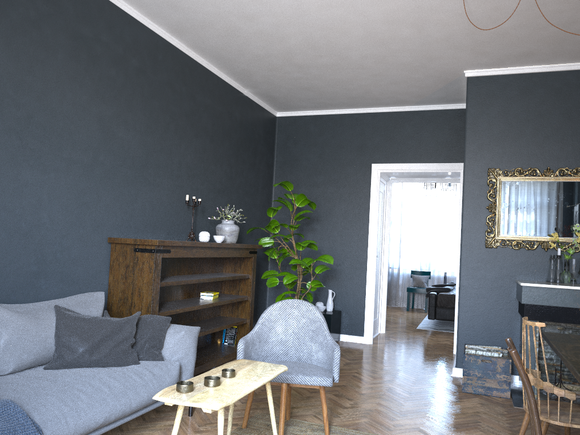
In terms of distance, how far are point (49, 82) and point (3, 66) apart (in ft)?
1.13

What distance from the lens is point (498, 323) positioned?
477cm

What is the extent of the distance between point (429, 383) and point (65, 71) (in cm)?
389

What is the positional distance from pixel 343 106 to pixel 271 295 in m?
2.68

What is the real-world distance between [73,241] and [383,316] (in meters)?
4.79

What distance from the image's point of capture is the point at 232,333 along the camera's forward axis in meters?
5.34

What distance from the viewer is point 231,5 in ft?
12.7

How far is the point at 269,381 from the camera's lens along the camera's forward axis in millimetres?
2395

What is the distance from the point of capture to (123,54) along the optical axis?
3944mm

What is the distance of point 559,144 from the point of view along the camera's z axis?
4677mm

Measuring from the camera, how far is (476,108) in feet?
16.2

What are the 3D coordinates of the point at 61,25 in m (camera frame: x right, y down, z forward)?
(-1.53, -1.34, 3.35)

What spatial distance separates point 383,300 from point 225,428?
4383 millimetres

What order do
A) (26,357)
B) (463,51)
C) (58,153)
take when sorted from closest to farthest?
(26,357) → (58,153) → (463,51)

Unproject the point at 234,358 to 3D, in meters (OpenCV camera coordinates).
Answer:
(-0.57, 1.36, 5.11)

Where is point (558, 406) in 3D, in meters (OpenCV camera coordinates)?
(1.33, 0.90, 2.50)

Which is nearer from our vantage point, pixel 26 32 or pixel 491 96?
pixel 26 32

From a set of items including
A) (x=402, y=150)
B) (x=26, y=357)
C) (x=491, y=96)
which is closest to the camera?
(x=26, y=357)

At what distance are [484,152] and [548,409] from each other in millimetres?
2949

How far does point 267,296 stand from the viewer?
22.4ft

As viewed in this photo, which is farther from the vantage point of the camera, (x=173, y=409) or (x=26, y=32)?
(x=173, y=409)

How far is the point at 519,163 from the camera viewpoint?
479 centimetres
